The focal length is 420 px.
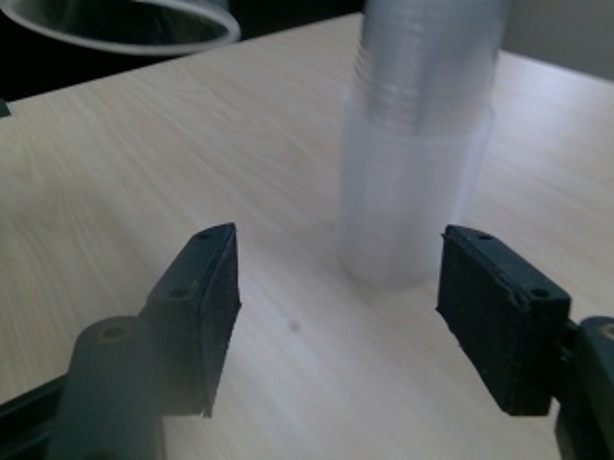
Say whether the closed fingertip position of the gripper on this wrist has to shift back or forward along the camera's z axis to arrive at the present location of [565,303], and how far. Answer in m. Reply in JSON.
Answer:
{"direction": "back", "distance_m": 0.042}

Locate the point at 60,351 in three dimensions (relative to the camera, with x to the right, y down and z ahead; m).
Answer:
(-0.124, 0.061, 0.207)

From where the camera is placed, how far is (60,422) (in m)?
0.05

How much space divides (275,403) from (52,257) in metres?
0.17

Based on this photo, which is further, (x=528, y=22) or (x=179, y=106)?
(x=528, y=22)

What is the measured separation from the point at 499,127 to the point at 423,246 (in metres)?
0.21

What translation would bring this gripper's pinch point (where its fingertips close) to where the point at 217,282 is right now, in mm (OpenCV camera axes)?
(-26, 4, -29)

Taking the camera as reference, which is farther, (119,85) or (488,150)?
(119,85)

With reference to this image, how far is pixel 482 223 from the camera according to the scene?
0.900 feet

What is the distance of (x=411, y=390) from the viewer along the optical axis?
189 mm

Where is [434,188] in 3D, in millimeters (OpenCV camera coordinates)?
(59, -19, 195)

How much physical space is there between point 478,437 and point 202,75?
438mm

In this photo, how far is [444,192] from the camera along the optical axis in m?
0.20

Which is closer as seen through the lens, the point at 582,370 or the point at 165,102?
the point at 582,370

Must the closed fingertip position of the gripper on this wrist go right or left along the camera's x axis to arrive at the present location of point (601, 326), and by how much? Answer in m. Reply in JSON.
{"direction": "right", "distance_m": 0.039}

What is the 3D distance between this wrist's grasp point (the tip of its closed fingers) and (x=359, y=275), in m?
0.13

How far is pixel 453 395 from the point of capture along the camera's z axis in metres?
0.19

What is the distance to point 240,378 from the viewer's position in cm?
19.5

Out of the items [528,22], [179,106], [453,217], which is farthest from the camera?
[528,22]

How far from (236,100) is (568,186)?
0.30 meters

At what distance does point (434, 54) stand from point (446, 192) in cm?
6.6

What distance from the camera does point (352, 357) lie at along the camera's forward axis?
20.3 cm

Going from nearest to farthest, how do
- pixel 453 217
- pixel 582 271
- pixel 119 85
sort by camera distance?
1. pixel 453 217
2. pixel 582 271
3. pixel 119 85

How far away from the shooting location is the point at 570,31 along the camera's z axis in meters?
1.37

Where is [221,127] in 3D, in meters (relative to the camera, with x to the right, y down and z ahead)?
(-0.078, -0.094, 0.379)

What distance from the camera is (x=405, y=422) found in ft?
0.58

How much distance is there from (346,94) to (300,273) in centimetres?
24.9
